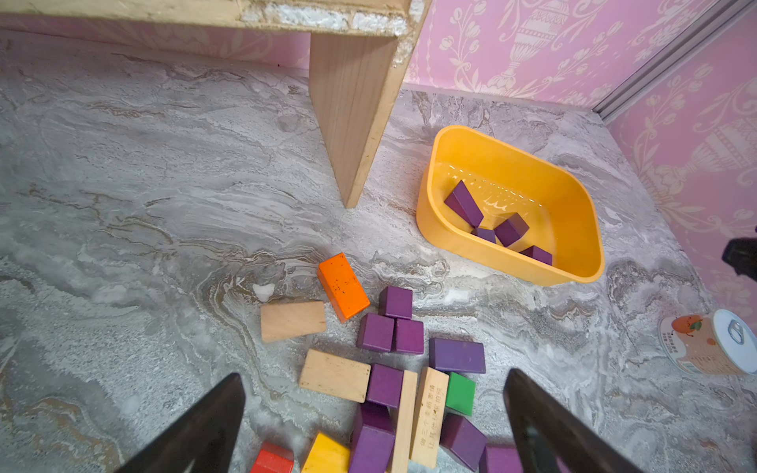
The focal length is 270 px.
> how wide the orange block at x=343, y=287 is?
3.4 cm
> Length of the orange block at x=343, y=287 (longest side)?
5.9 cm
